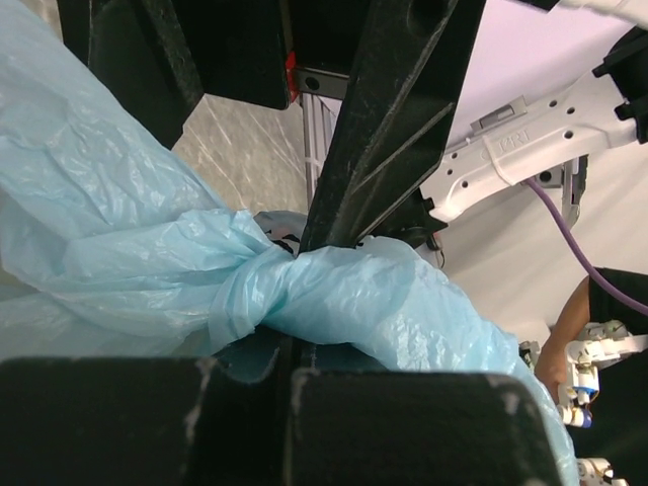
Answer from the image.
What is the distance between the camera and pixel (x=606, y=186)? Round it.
1.10 m, roughly.

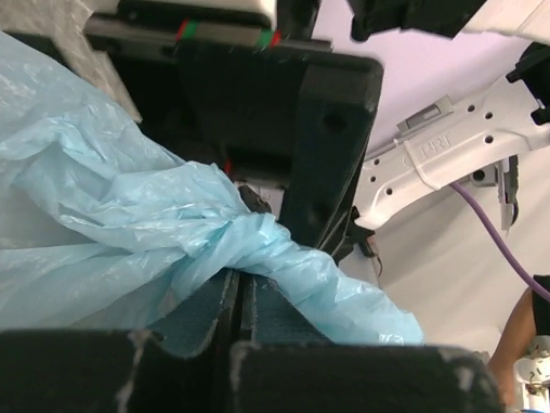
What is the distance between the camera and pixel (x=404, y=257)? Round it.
1.37 m, roughly.

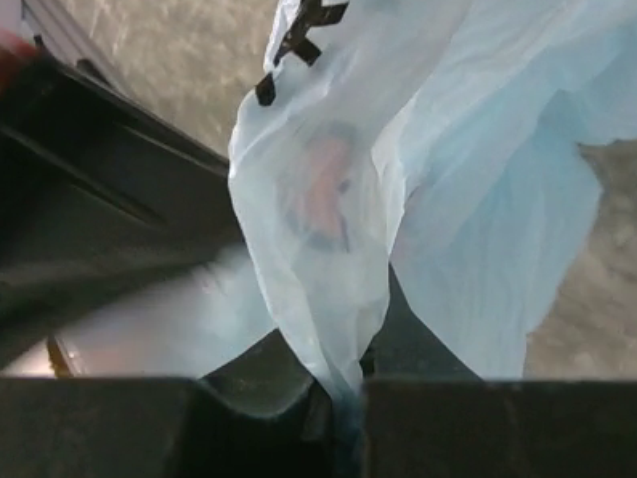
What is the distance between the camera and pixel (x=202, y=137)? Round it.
0.51 m, roughly.

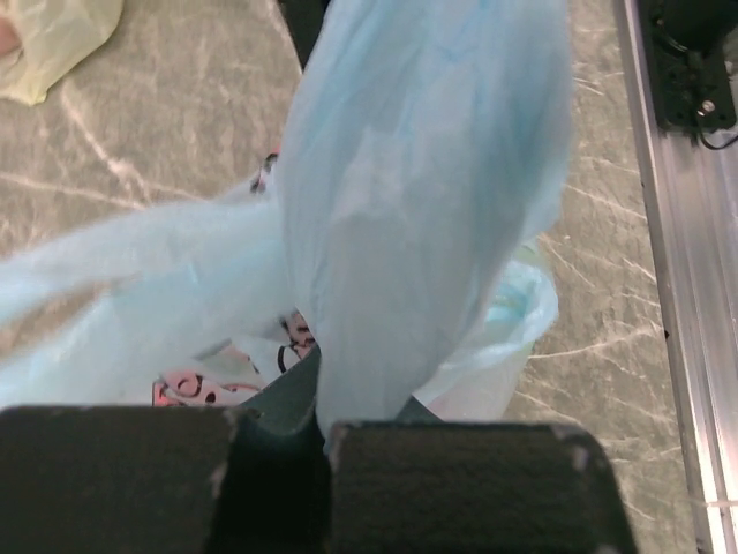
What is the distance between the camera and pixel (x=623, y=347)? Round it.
0.35 m, roughly.

